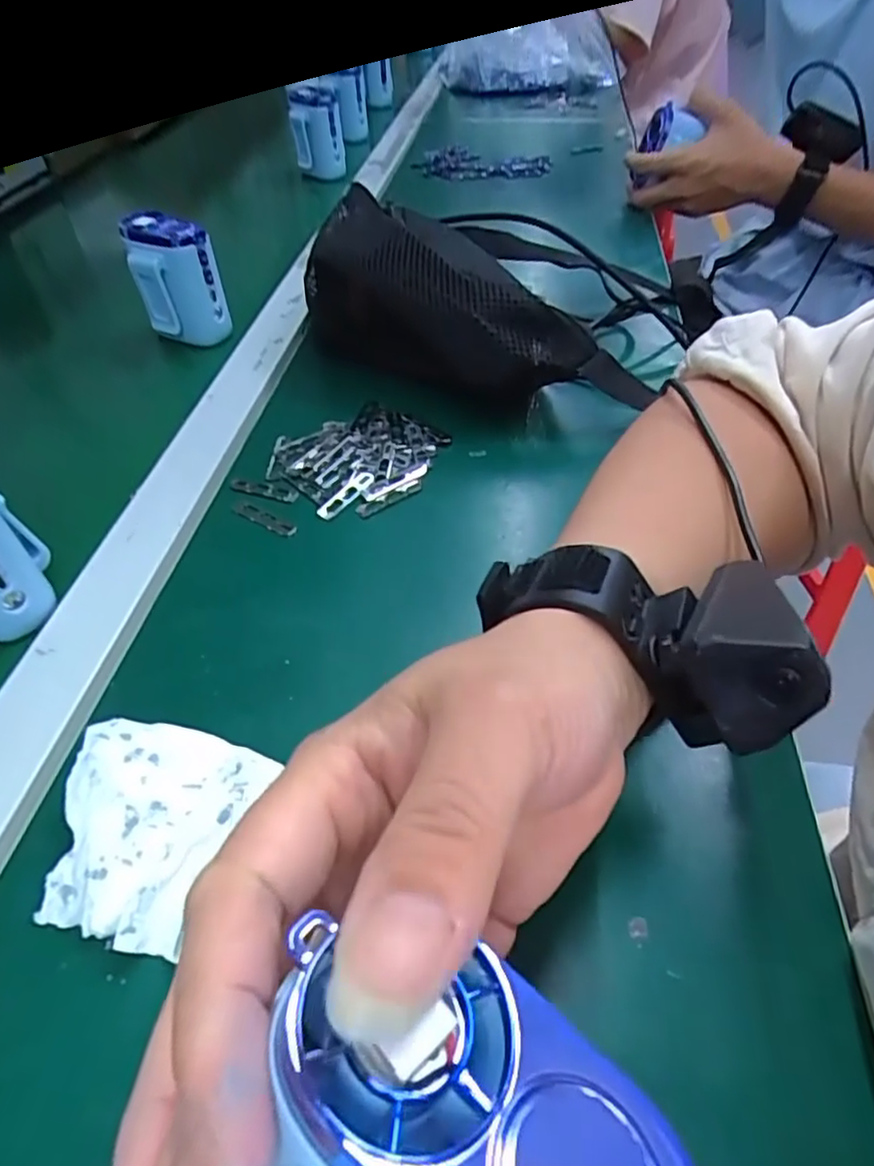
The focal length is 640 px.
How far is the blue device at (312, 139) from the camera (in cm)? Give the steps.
Edge pixels: (309, 85), (324, 181)
Actual size ~ 11.9 cm
Size in pixels = sqrt((324 - 309)**2 + (181 - 85)**2) = 97 px
Depth = focal length * actual size / size in pixels = 640 * 11.9 / 97 = 78.5 cm
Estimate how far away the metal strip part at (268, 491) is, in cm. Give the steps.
Edge pixels: (231, 481), (298, 496)
Actual size ~ 4.0 cm
Size in pixels = sqrt((298 - 231)**2 + (496 - 481)**2) = 69 px
Depth = focal length * actual size / size in pixels = 640 * 4.0 / 69 = 37.1 cm
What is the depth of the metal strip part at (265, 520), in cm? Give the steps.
Edge pixels: (236, 504), (294, 534)
Actual size ~ 3.7 cm
Size in pixels = sqrt((294 - 236)**2 + (534 - 504)**2) = 65 px
Depth = focal length * actual size / size in pixels = 640 * 3.7 / 65 = 36.4 cm
